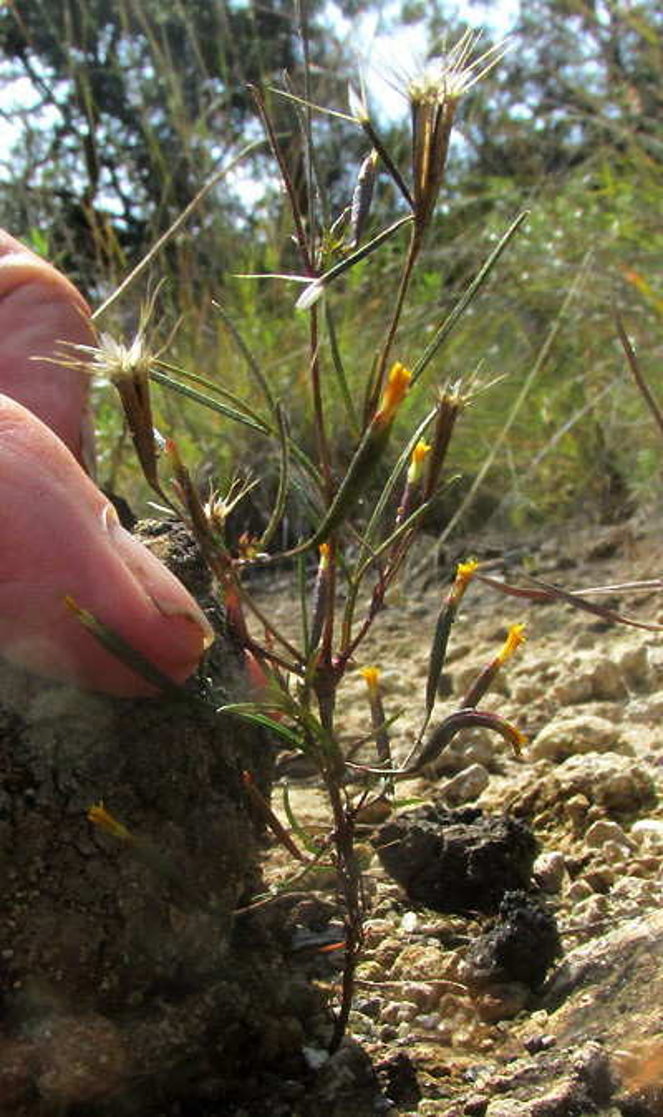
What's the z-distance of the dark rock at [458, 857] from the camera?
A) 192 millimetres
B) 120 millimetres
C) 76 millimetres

A

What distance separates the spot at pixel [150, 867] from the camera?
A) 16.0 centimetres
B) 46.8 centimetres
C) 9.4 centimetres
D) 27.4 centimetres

A

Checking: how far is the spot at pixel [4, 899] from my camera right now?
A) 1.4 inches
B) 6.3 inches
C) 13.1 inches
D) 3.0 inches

B

